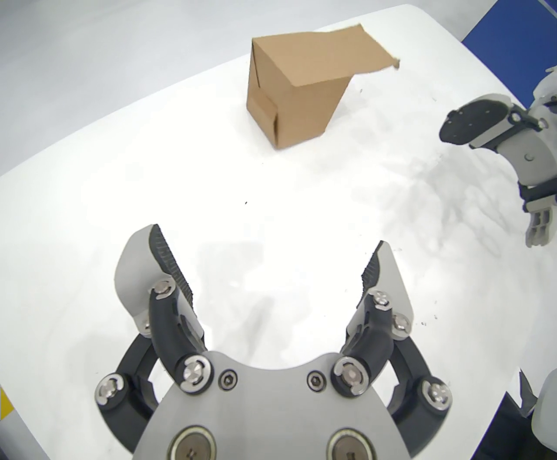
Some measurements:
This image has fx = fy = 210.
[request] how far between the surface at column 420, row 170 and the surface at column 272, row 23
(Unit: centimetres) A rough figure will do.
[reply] 176 cm
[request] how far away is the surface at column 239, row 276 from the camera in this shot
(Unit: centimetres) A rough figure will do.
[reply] 22 cm
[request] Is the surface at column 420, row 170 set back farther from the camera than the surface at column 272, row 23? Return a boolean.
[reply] false
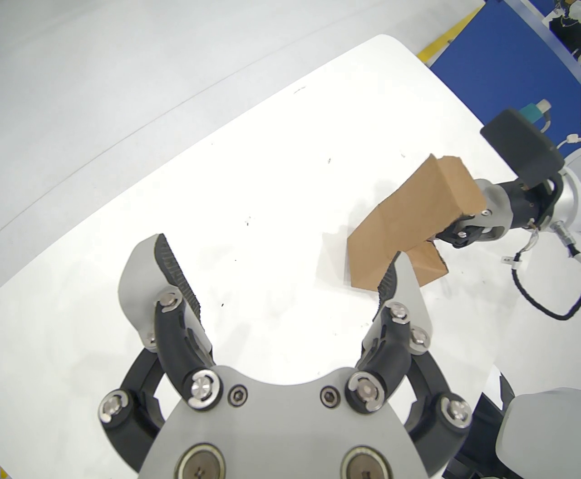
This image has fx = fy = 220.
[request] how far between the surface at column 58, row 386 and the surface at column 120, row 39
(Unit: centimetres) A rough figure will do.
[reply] 170 cm
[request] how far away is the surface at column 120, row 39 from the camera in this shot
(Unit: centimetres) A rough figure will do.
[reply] 109 cm
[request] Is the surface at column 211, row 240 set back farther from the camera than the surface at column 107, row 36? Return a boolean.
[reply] false
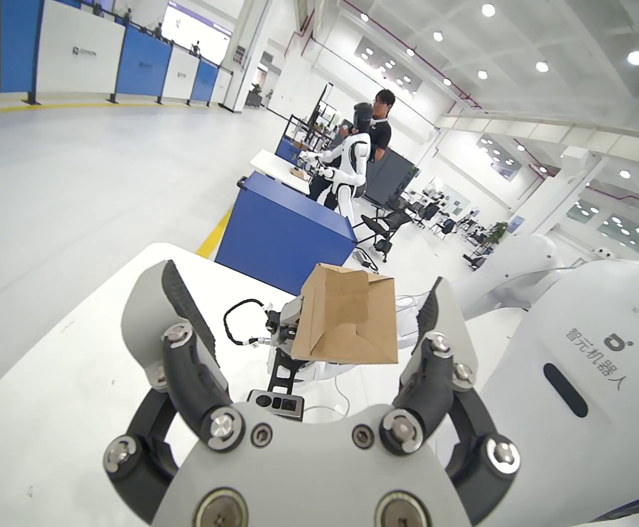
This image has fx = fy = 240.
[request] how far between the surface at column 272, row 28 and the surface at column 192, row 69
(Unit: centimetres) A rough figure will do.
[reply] 260 cm
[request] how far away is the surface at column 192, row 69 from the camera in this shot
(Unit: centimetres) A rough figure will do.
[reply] 478 cm
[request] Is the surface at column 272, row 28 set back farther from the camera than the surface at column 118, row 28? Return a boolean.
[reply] true
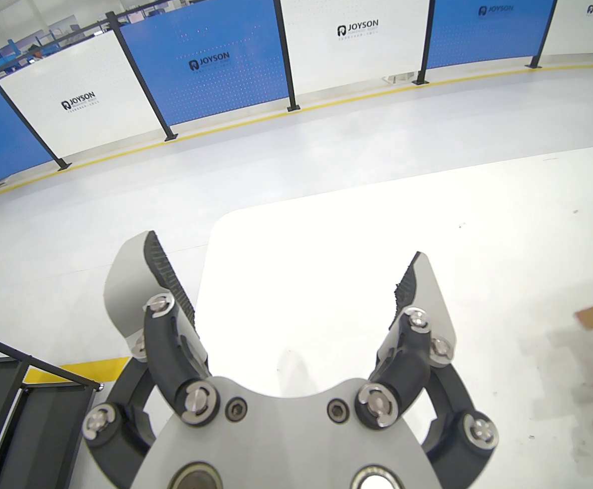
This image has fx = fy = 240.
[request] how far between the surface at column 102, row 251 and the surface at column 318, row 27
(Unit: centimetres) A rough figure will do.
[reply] 265 cm
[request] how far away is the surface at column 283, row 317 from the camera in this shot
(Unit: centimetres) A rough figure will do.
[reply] 29 cm
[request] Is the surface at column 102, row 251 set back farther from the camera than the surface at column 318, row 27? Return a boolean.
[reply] false
